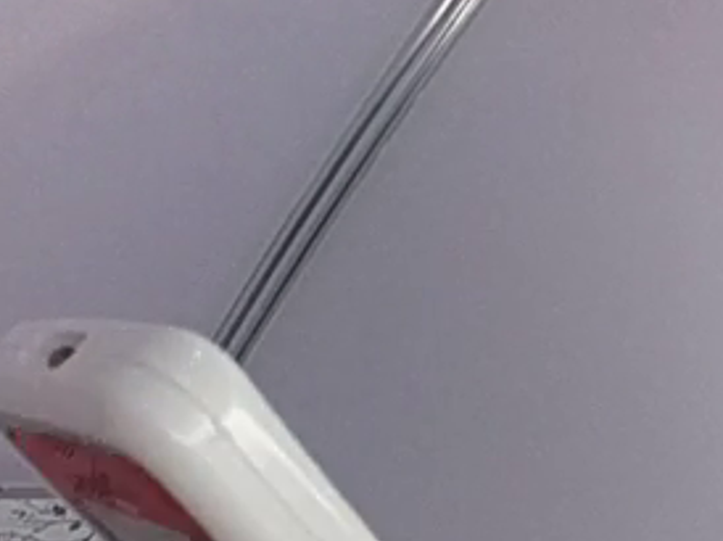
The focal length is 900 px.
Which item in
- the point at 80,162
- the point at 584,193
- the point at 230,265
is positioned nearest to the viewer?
the point at 80,162

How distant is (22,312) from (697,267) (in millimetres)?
582

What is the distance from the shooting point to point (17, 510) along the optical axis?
79.1 centimetres

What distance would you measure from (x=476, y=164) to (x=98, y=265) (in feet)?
1.205

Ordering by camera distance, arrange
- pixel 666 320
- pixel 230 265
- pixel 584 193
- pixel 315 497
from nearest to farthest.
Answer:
pixel 315 497
pixel 666 320
pixel 584 193
pixel 230 265

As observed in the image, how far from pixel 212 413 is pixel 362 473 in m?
0.799

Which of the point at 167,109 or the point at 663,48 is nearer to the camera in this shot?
the point at 167,109

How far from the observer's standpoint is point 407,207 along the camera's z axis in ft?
2.938

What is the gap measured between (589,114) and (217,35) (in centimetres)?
34.7

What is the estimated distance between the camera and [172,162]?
772 millimetres

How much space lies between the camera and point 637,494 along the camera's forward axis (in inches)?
28.81

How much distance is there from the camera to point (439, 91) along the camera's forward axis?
89.9 centimetres

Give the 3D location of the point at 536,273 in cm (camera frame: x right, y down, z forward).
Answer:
(16.0, 0.2, 81.3)

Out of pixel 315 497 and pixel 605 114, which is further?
pixel 605 114

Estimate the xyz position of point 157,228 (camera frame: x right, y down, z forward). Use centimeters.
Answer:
(-18.5, -3.8, 80.1)

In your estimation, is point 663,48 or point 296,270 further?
point 296,270

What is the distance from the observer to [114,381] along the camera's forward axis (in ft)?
0.315

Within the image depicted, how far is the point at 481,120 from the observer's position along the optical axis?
87.0cm

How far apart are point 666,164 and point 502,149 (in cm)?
16.2

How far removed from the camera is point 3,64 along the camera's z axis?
597 millimetres

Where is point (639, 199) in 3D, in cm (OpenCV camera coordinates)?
(24.7, -6.4, 77.4)

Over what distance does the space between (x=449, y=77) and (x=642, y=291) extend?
0.298m

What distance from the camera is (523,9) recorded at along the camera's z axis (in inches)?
34.11
